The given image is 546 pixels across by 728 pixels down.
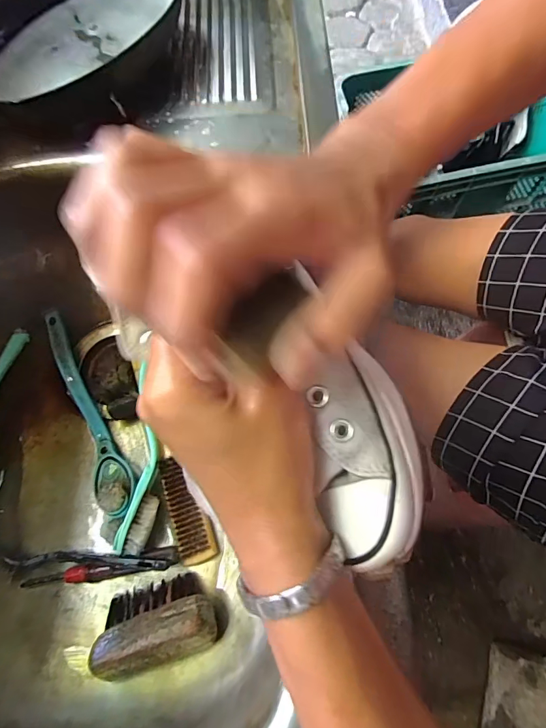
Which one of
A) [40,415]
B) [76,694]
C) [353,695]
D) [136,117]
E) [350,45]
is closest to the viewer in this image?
[353,695]

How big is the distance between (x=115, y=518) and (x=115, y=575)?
0.05 meters

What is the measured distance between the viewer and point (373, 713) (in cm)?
15.9

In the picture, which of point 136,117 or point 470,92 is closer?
point 470,92

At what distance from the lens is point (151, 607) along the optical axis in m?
0.33

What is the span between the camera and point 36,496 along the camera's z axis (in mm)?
381

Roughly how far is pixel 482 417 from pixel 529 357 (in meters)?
0.08

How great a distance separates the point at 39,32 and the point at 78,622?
0.55 meters

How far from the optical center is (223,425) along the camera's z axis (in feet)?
0.55

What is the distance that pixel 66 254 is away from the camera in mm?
421

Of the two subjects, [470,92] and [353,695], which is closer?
[353,695]

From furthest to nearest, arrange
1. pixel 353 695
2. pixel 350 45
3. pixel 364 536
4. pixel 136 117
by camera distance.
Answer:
pixel 350 45 > pixel 136 117 > pixel 364 536 > pixel 353 695

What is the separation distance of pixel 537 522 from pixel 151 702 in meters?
0.38

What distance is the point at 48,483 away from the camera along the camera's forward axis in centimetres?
38.7

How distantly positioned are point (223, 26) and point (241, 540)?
50.1 centimetres

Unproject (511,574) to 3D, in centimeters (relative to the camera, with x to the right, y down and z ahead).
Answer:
(48.7, 43.1, 81.1)

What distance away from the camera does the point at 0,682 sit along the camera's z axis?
1.006 feet

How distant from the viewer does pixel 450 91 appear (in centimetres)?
20.5

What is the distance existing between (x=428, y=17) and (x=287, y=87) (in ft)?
4.91

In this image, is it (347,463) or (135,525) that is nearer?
(347,463)

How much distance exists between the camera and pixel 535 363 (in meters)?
0.39

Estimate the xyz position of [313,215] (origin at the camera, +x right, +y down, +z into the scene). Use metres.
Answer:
(0.016, -0.057, 0.153)

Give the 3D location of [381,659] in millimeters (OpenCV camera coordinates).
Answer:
(49, 134, 179)
